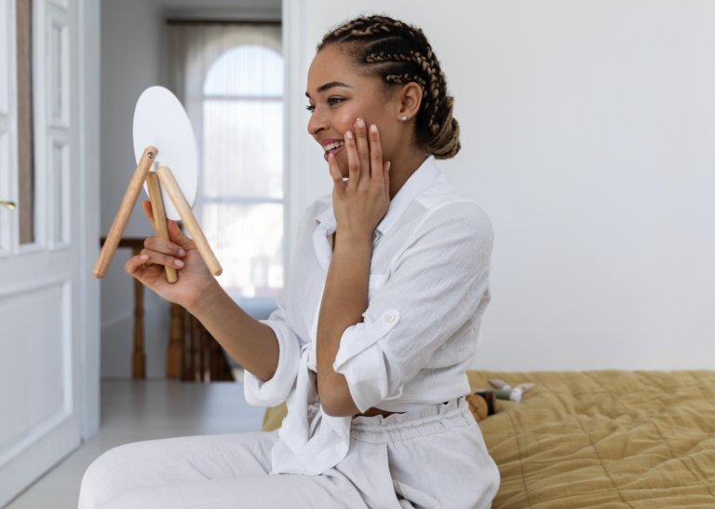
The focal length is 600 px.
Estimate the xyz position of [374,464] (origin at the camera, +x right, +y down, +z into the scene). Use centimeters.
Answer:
(3, 32, 91)

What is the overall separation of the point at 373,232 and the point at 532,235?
1880 millimetres

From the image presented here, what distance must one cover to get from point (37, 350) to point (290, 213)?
44.3 inches

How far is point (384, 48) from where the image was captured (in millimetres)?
1023

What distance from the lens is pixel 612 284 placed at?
2740mm

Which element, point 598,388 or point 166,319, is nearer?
point 598,388

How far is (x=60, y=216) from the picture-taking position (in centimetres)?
245

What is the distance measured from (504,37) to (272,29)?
4.33 meters

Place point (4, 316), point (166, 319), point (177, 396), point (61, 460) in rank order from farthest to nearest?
point (166, 319) > point (177, 396) > point (61, 460) > point (4, 316)

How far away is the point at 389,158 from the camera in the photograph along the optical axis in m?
1.07

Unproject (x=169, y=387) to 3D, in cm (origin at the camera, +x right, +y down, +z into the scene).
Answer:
(-113, 80, 363)

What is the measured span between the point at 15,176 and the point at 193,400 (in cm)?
172

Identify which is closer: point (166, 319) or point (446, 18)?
point (446, 18)

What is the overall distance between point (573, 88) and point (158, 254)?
90.0 inches

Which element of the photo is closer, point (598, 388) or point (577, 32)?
point (598, 388)

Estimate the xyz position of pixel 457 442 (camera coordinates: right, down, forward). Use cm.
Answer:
(16, 29, 94)

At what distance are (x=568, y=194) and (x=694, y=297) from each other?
75 centimetres

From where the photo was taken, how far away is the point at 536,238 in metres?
2.72

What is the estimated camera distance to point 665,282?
2.73 m

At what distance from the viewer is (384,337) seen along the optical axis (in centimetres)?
82

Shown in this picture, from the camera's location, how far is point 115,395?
340cm

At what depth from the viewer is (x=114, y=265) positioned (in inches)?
194

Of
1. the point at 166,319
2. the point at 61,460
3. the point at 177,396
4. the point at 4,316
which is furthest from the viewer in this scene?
the point at 166,319
